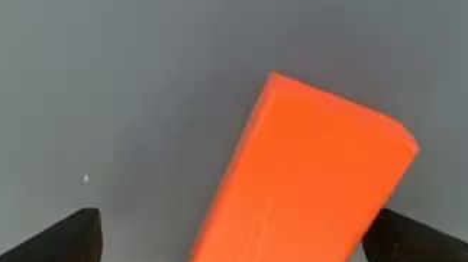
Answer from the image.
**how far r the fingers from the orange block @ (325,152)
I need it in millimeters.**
Around 29mm

